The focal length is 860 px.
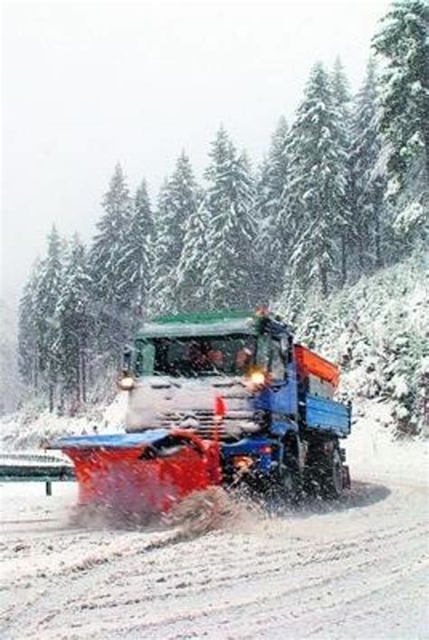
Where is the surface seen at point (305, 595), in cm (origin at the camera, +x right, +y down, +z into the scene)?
(72, 218, 679)

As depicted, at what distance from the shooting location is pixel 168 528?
10164 mm

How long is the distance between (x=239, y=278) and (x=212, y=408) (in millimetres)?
40367

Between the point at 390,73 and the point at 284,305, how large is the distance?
2198cm

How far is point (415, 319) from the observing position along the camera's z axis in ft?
105

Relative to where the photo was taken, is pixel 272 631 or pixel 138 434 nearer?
pixel 272 631

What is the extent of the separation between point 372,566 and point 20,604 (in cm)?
351

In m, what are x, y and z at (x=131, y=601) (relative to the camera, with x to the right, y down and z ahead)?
(-0.62, 2.11, 6.43)

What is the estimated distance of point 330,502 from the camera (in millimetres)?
15031

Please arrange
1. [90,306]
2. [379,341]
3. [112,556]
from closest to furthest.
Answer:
[112,556] < [379,341] < [90,306]

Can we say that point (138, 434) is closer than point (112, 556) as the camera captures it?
No

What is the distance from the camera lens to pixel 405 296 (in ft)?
120

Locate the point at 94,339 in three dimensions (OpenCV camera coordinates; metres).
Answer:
(-10.30, 1.63, 73.69)

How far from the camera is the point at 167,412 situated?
39.2ft

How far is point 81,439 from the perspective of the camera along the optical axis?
36.4 ft

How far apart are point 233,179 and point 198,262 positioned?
5.68 metres

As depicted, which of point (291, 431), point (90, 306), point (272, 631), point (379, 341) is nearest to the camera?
point (272, 631)

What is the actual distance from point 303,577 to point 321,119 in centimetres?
4227

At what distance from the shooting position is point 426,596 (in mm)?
6910

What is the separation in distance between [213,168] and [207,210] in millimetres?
2897

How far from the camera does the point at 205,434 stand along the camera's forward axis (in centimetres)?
1167

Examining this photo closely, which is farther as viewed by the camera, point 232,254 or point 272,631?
point 232,254

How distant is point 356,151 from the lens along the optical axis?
52281mm
